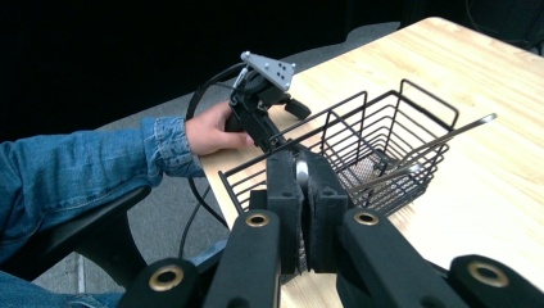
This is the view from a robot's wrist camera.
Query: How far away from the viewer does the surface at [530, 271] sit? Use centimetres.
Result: 27.7cm
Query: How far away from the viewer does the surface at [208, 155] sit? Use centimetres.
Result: 43.6cm
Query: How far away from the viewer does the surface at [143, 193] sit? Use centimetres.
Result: 40.6cm
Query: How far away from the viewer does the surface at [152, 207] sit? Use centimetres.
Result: 117.3cm
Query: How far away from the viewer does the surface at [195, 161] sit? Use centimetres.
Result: 42.0cm
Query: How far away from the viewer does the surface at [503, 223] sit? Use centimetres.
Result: 31.0cm
